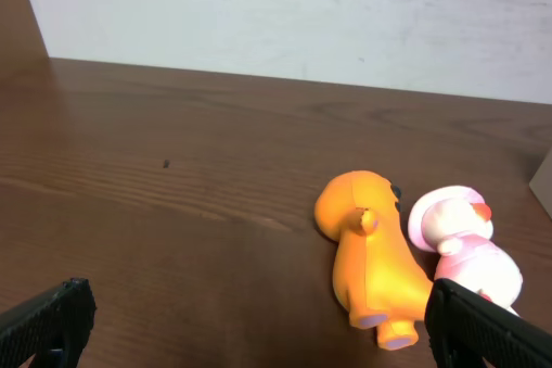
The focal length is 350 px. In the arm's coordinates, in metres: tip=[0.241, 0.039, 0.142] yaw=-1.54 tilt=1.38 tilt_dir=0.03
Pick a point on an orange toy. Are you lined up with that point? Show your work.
Orange toy: at (383, 286)
Spot straight below the gripper: below the image
Offset right in the image ≈ 0.084 m
Offset up in the image ≈ 0.079 m
Image right, in the arm's axes = (cos(yaw), sin(yaw)) = (cos(-1.54), sin(-1.54)) = (0.031, -1.000)
Image up, in the arm's axes = (-sin(yaw), cos(yaw)) = (1.000, 0.031)
Move = offset right × image right + offset up × image up = 0.084 × (0.031, -1.000) + 0.079 × (1.000, 0.031) = (0.082, -0.082) m
New position = tip + move = (0.241, 0.039) + (0.082, -0.082) = (0.323, -0.043) m
Length of the move = √(0.082² + (-0.082)²) = 0.116 m
Lined up (within 0.02 m)? 0.116 ≥ 0.02, so no
